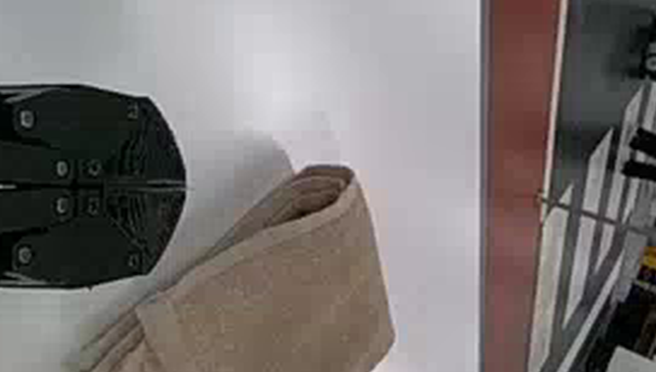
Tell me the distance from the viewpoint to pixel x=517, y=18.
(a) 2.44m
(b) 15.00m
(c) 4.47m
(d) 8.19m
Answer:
(a)
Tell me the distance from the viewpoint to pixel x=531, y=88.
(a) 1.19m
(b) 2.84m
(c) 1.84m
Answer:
(b)
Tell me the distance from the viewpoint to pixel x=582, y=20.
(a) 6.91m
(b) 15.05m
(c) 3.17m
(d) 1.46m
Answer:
(c)
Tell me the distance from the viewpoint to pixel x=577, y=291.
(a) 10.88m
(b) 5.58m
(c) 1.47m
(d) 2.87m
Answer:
(b)
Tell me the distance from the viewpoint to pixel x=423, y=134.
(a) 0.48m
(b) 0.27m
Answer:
(a)
